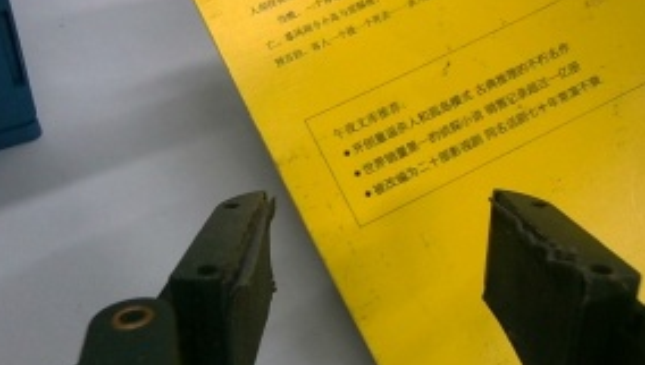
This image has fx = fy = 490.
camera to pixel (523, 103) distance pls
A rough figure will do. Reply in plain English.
Pixel (523, 103) is at a depth of 13 centimeters.
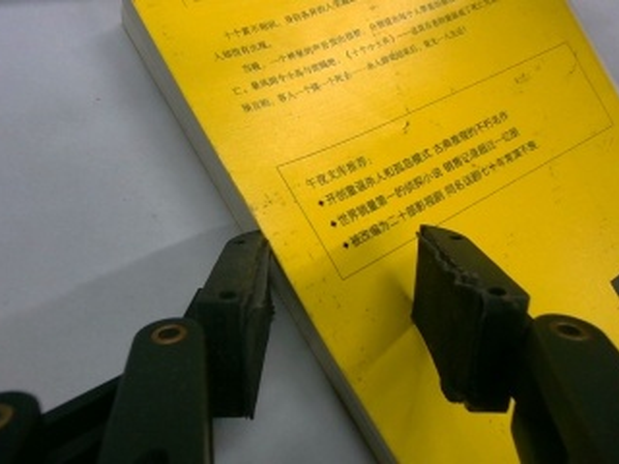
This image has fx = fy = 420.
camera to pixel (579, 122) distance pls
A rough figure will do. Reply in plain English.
Pixel (579, 122) is at a depth of 15 centimeters.
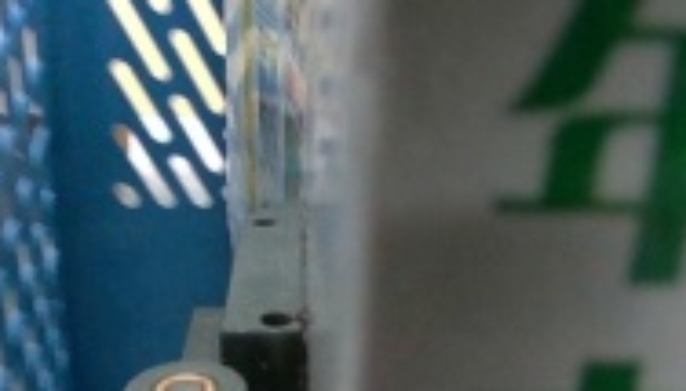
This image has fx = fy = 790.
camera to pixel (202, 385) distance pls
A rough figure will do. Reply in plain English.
Pixel (202, 385) is at a depth of 7 centimeters.
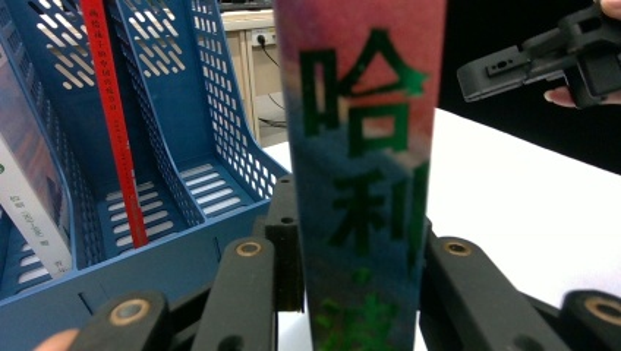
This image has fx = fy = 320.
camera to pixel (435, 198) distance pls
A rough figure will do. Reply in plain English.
Pixel (435, 198) is at a depth of 40 centimeters.
